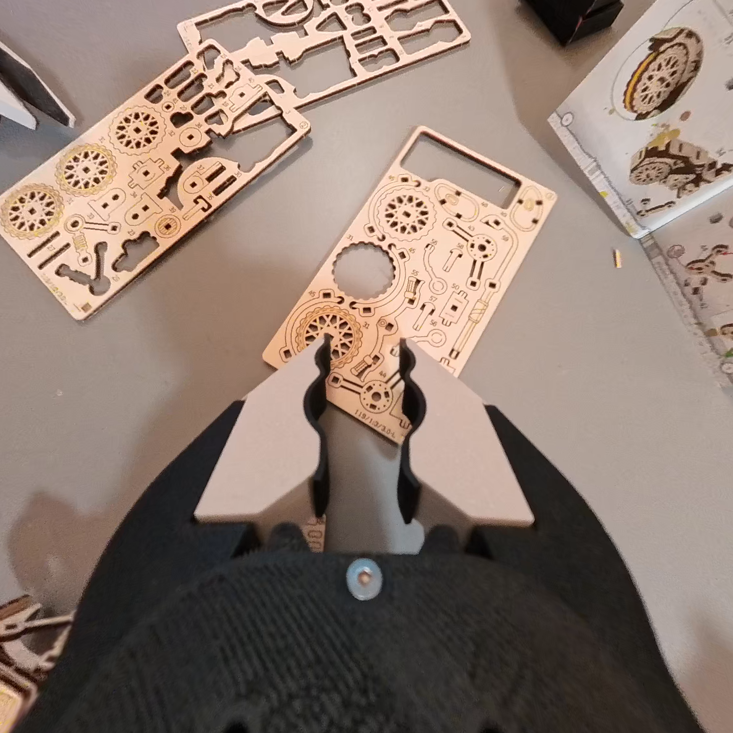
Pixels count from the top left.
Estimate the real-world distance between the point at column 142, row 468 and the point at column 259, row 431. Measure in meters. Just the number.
0.105
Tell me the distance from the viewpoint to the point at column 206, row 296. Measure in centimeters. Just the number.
16.3
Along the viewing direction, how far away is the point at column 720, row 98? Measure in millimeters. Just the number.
128
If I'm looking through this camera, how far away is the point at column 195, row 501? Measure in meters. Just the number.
0.065
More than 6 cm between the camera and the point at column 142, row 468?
Yep.
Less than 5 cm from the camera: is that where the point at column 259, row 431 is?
Nope.
